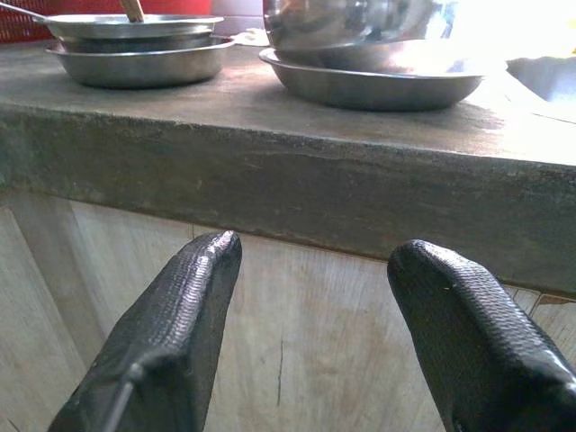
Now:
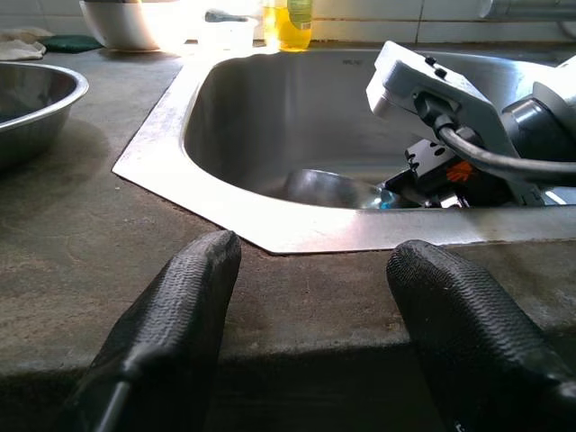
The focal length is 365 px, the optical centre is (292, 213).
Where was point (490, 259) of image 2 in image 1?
out of view
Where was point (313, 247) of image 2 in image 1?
out of view
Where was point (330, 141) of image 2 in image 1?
hidden
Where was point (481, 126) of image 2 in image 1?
out of view
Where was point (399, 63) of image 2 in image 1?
out of view
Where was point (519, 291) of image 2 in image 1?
out of view
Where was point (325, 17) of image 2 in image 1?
out of view
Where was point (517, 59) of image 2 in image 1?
out of view
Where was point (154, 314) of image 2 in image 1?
on the gripper
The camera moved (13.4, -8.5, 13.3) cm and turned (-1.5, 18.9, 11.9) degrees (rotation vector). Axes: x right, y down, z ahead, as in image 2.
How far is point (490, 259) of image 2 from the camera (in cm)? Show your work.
Match in image 1: out of view, so can't triangulate
Depth by eye ≈ 11.9 cm
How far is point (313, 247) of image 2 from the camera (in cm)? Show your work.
Match in image 1: out of view, so can't triangulate
Depth by eye ≈ 12.2 cm
